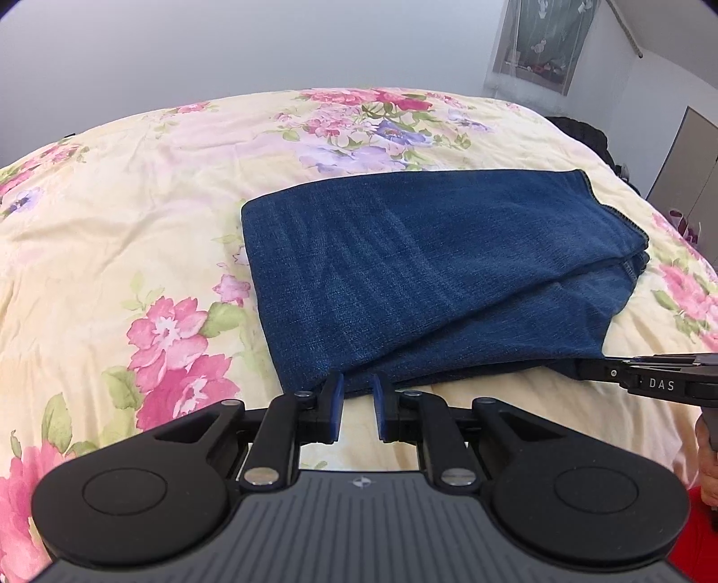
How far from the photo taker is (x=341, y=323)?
0.23 m

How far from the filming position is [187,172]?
14.56 inches

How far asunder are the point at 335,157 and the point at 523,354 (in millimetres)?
340

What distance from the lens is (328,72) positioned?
1425 millimetres

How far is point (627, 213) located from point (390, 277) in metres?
0.52

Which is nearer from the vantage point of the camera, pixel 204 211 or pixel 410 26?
pixel 204 211

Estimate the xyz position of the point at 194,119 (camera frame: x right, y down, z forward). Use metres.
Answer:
(-0.301, -0.328, 0.492)

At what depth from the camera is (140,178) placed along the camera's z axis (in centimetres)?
35.5

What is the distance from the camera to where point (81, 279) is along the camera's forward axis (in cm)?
24.5

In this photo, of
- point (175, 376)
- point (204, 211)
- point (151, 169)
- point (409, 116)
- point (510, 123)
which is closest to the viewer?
point (175, 376)

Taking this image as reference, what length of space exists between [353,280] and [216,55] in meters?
1.62

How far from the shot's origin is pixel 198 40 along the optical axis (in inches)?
42.57

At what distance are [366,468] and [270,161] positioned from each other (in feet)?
1.23

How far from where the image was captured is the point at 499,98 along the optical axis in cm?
183.8

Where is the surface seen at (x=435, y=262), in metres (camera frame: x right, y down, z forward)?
(0.064, -0.032, 0.280)

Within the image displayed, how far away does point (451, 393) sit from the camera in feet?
0.73

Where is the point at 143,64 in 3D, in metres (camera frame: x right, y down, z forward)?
(-1.047, -1.136, 1.052)

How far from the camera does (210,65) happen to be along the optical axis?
119.9 centimetres

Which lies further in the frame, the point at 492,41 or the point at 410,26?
the point at 492,41

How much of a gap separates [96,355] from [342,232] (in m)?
0.24

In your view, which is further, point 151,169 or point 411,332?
point 151,169

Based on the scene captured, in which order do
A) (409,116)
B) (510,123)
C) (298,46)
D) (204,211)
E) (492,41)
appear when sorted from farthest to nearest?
(492,41) → (298,46) → (510,123) → (409,116) → (204,211)

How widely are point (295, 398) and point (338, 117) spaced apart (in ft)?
1.76
